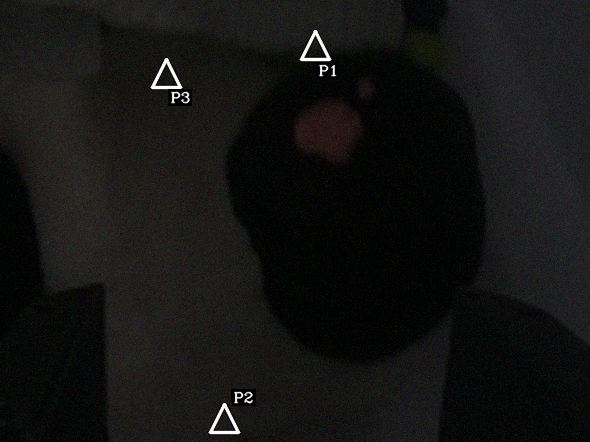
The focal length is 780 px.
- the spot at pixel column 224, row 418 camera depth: 0.195 m.
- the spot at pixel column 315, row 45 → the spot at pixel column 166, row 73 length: 0.040 m.
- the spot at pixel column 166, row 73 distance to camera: 0.184 m.
